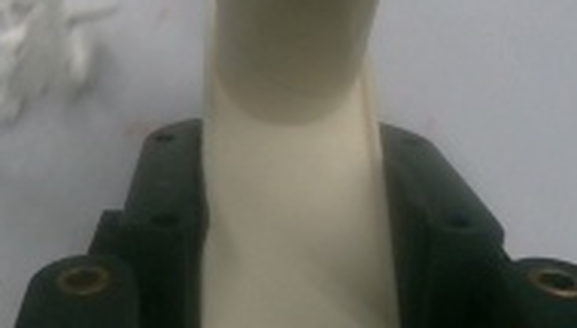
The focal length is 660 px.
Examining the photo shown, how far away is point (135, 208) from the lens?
8.2cm

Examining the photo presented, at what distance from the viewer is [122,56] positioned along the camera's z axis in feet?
0.709

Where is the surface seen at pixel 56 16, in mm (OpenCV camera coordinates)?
(-78, -49, 214)

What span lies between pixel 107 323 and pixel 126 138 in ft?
0.487

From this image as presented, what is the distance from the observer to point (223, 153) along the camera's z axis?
0.096 metres

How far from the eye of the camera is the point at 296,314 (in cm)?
8.4

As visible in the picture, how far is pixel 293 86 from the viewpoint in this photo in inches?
3.81

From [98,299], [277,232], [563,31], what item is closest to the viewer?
[98,299]

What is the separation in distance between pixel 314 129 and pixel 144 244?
0.034 meters

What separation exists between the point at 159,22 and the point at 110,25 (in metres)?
0.017

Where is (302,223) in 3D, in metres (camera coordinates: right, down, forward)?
(0.002, 0.008, 0.090)

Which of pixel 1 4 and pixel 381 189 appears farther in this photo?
pixel 1 4

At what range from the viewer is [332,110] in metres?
0.103

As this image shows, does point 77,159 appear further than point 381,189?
Yes

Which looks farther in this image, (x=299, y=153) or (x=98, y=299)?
(x=299, y=153)

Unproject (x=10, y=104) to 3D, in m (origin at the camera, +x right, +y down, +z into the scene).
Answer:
(-0.087, -0.018, 0.198)

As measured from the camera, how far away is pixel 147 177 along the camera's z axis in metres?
0.090

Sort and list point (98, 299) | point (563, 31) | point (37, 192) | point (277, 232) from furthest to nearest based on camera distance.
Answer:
1. point (563, 31)
2. point (37, 192)
3. point (277, 232)
4. point (98, 299)

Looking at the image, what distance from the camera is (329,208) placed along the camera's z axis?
0.092 m

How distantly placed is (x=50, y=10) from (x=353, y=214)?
162mm

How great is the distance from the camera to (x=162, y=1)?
22.8 centimetres

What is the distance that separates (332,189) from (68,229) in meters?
0.121

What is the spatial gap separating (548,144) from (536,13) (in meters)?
0.059
